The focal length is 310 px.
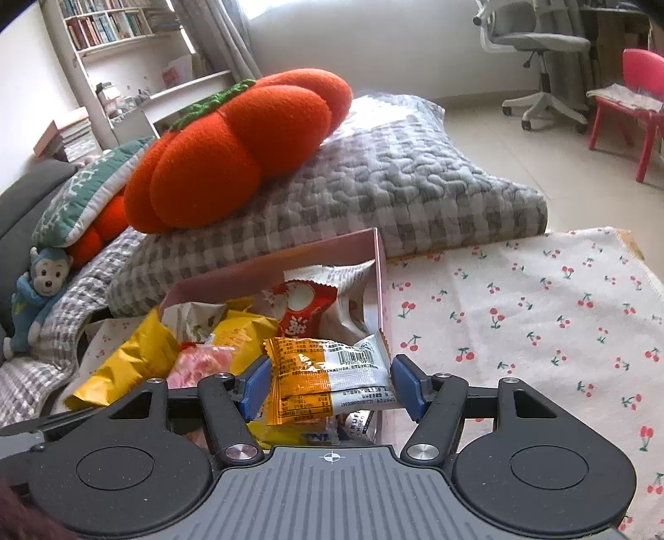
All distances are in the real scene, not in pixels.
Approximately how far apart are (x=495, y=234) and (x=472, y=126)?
4.953 ft

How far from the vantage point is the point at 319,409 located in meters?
0.119

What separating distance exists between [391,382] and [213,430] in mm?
81

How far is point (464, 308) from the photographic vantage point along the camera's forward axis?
9.26 inches

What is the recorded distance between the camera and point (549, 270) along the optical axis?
0.225m

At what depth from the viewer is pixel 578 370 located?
0.158 metres

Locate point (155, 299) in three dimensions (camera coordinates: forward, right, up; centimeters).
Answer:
(39.8, -26.0, -1.9)

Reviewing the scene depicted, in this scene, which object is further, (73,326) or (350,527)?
(73,326)

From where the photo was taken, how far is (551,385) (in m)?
0.162

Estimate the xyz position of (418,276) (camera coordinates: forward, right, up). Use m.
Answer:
(0.280, 0.079, 0.009)

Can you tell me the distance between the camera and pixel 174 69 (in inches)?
59.48

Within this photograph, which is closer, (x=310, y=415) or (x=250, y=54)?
(x=310, y=415)

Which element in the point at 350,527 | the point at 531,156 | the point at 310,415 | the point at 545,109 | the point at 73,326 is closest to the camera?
the point at 350,527

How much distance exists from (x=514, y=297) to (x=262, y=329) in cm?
21.1

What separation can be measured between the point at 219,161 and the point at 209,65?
2082mm

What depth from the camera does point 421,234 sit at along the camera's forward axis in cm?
29.3

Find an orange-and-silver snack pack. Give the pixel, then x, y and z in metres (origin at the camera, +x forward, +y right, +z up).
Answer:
[324,378], at (0.125, -0.004, -0.038)

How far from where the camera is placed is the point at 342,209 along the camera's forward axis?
1.019 feet
